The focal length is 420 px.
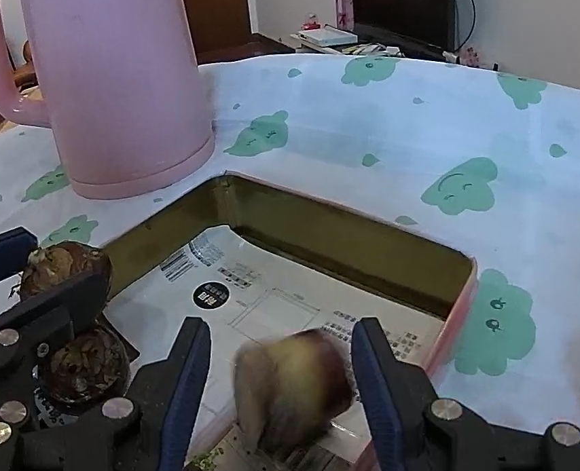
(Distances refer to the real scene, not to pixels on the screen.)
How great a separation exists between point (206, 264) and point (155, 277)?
3.1 centimetres

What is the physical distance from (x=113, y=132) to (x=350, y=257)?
0.640 feet

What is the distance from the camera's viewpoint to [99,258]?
5.98 inches

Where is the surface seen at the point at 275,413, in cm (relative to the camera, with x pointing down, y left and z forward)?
(5.4, 0.4, 11.7)

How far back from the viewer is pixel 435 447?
0.233 feet

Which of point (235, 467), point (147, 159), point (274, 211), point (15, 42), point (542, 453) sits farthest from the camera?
point (15, 42)

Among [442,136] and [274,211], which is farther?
[442,136]

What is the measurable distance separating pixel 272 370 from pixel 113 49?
243mm

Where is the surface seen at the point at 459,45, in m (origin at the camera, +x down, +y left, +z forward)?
(-0.790, -0.719, 1.522)

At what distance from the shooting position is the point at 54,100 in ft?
0.895

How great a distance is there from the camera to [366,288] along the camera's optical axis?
8.25 inches

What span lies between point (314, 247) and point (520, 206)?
5.82 inches

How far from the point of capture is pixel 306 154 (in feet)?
1.087

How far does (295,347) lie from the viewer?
0.384ft

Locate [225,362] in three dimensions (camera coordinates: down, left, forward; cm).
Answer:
(5.7, 2.9, 18.1)

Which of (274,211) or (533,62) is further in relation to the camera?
(533,62)

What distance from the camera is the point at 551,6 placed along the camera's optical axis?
105.6cm

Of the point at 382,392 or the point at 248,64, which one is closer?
the point at 382,392

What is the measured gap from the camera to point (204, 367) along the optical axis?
0.105 meters

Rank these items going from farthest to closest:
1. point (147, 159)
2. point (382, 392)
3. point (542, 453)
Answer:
point (147, 159), point (382, 392), point (542, 453)

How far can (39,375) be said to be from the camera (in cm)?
14.6

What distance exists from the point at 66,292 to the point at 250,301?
10.3 centimetres

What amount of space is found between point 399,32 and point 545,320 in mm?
1864
